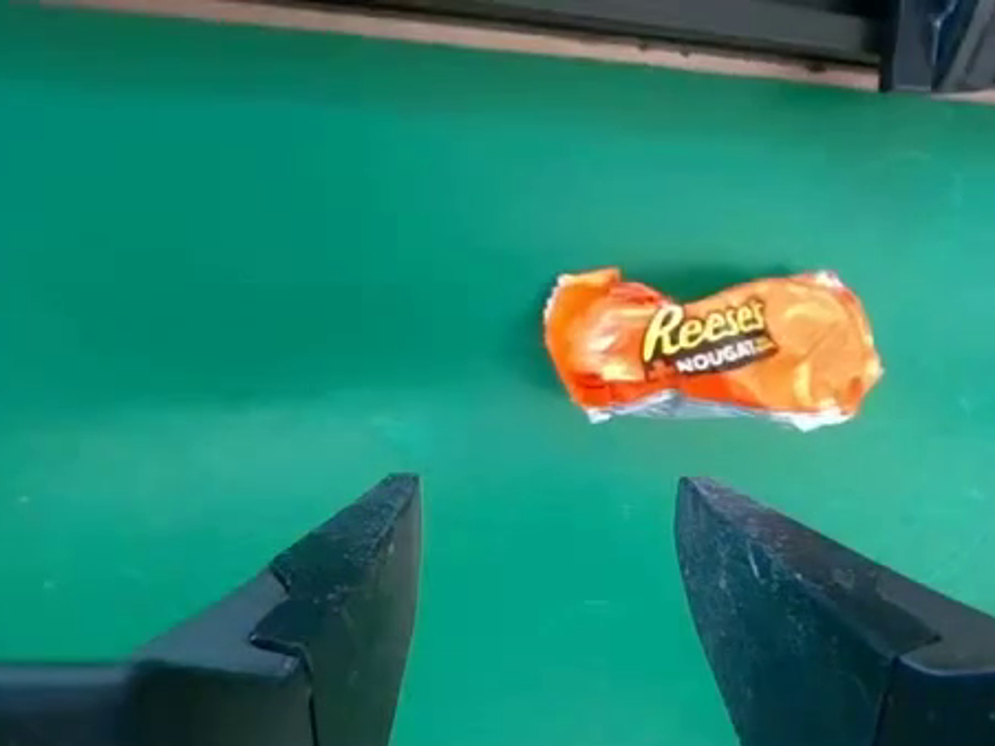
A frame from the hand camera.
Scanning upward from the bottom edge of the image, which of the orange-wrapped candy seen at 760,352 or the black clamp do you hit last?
the black clamp
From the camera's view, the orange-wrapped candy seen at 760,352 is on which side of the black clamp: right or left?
left
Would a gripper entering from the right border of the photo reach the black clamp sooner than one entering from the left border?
yes
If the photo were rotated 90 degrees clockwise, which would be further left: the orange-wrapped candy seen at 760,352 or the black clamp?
the orange-wrapped candy
